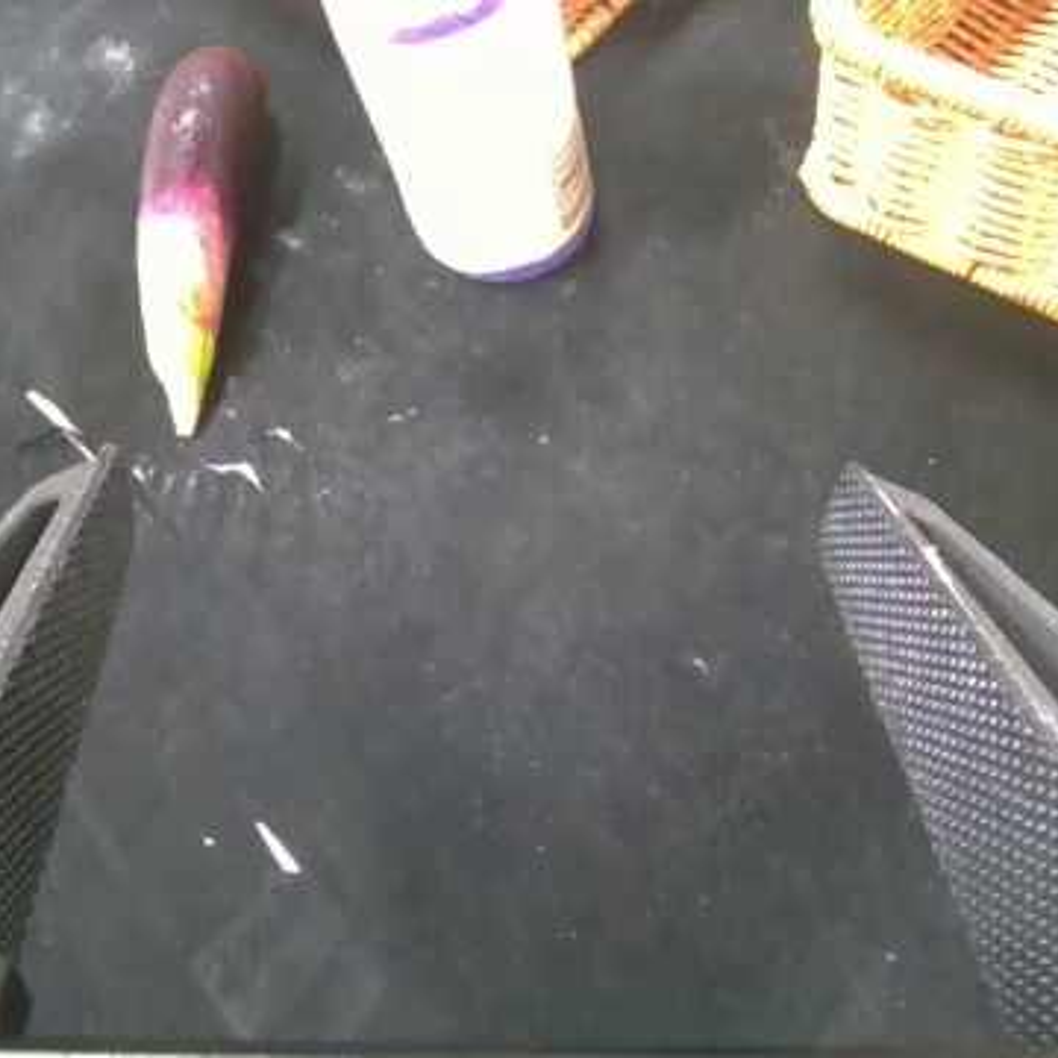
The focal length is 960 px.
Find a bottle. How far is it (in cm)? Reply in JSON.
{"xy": [454, 60], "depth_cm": 25.9}
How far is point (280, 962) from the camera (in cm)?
27.5
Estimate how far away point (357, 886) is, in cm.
27.7
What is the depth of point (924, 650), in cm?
10.2
